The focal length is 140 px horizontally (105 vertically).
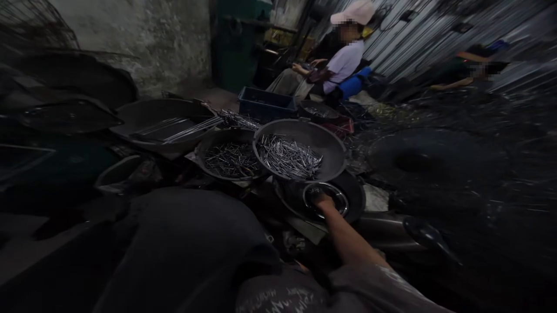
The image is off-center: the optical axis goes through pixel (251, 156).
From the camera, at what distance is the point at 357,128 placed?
1.419m

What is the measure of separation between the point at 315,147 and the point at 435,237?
50.6 centimetres

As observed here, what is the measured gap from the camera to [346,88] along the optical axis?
1.179 meters

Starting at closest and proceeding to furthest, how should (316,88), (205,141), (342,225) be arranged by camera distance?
(342,225), (205,141), (316,88)

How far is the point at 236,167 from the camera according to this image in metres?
0.637

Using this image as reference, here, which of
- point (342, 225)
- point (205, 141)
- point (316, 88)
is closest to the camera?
point (342, 225)

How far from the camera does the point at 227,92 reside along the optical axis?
1744 millimetres

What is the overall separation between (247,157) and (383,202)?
0.747 meters

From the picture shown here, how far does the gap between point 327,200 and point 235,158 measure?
45.8 cm

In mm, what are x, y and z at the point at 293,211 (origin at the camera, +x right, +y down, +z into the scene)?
(156, 273, 504)

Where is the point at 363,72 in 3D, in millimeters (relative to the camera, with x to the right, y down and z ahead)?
(979, -986, 1186)

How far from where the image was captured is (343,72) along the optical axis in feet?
3.844

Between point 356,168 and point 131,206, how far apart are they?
4.834ft

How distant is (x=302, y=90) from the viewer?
1379 mm

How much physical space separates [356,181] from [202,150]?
73.4cm

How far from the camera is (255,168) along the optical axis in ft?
2.171

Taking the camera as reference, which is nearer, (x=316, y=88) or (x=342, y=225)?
(x=342, y=225)

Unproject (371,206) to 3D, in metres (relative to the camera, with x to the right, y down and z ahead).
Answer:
(0.592, 0.328, 0.671)

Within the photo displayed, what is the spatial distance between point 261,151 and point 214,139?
0.287 metres

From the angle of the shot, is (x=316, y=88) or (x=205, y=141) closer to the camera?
(x=205, y=141)

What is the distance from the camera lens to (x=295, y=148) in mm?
652

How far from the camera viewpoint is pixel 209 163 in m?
0.659
